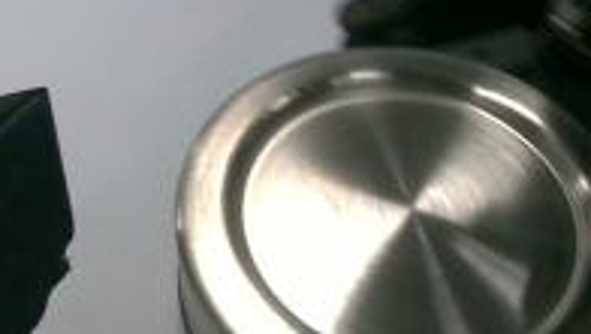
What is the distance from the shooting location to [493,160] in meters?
0.112

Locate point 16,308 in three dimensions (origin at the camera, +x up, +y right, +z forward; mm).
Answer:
(-17, -32, 78)

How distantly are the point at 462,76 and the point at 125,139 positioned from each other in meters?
0.216

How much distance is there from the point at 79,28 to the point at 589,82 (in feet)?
0.952

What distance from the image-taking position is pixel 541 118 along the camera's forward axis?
0.115 meters

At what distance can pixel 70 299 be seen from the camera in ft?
0.839

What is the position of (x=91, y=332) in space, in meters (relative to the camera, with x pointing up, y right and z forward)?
(-0.062, -0.075, 0.248)

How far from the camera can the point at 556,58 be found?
0.427 feet

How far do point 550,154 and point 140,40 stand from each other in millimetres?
279

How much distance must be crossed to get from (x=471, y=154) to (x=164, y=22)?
28.1 cm

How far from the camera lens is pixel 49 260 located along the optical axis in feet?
0.276

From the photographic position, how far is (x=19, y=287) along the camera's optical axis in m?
0.079

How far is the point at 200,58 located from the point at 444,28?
0.215 metres

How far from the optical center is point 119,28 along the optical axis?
0.357 m

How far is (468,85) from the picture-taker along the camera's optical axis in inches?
4.76

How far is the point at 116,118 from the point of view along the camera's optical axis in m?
0.316

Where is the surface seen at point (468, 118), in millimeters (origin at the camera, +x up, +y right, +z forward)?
(9, 32, 117)
